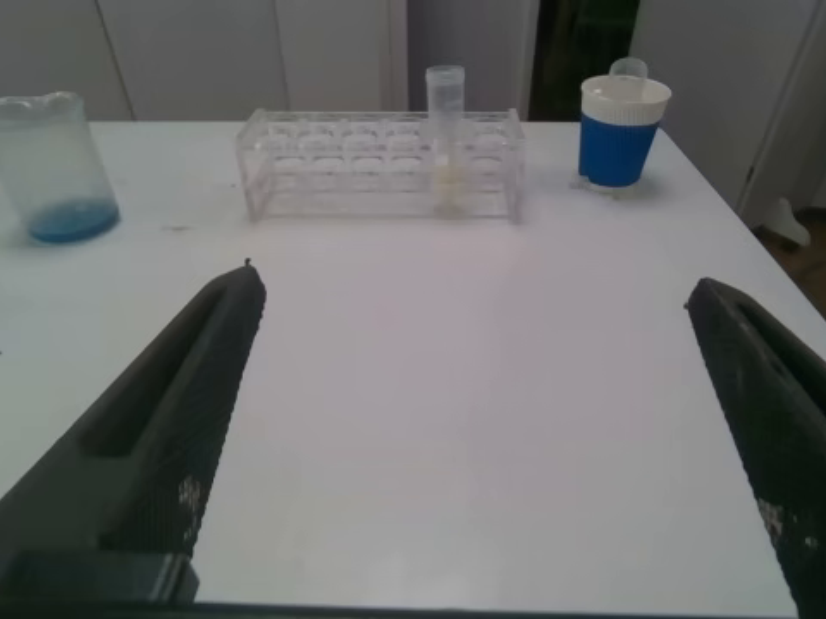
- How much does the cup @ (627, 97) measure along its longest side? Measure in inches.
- Approx. 4.5 inches.
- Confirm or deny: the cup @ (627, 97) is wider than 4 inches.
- Nope.
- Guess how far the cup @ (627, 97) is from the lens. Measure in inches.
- Approx. 19.1 inches.
